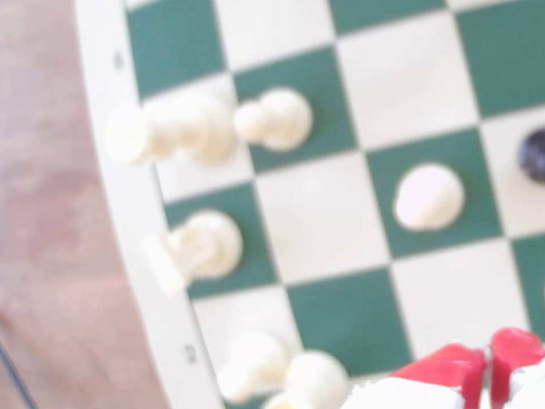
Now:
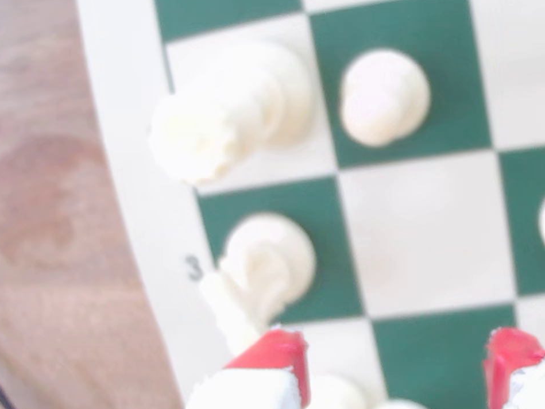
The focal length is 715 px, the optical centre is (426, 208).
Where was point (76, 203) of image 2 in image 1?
[84, 217]
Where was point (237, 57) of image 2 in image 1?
[183, 99]
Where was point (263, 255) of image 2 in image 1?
[196, 231]
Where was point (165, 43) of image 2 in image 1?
[141, 101]
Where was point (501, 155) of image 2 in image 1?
[366, 153]
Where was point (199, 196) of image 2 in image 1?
[164, 203]
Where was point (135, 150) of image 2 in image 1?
[122, 173]
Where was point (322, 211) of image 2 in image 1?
[245, 206]
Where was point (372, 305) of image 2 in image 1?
[285, 275]
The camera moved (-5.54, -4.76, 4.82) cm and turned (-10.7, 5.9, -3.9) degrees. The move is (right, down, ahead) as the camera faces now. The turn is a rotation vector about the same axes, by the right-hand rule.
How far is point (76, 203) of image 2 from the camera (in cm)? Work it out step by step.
In image 1: (84, 217)
Lens distortion: too large to triangulate
Depth ~ 17.1 cm
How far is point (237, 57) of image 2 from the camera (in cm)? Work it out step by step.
In image 1: (183, 99)
Lens distortion: too large to triangulate
Depth ~ 15.3 cm
